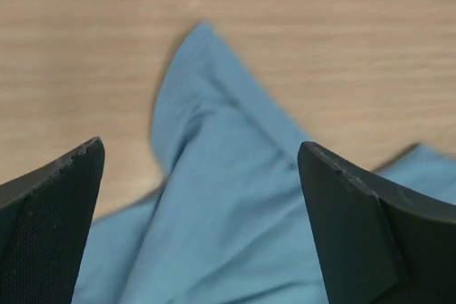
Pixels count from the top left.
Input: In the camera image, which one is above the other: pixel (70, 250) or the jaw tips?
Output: The jaw tips
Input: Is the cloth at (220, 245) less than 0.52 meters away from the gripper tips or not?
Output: Yes
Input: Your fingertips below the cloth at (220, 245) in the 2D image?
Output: No
